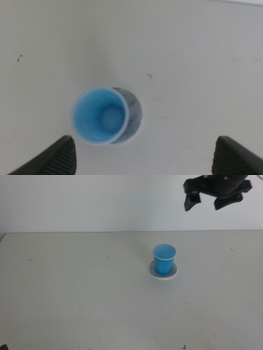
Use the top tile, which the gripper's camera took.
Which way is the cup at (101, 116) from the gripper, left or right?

left

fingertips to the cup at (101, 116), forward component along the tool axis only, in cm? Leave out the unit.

22.3

